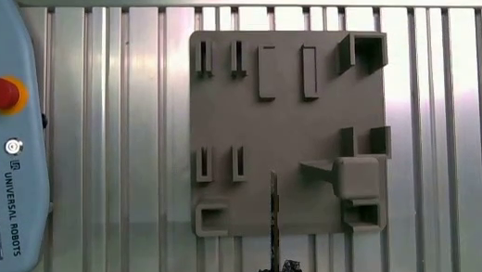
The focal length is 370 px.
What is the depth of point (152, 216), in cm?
38.4
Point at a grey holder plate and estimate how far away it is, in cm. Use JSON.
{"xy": [288, 104], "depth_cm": 39.0}
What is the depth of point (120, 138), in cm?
38.6
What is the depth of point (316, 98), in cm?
39.1
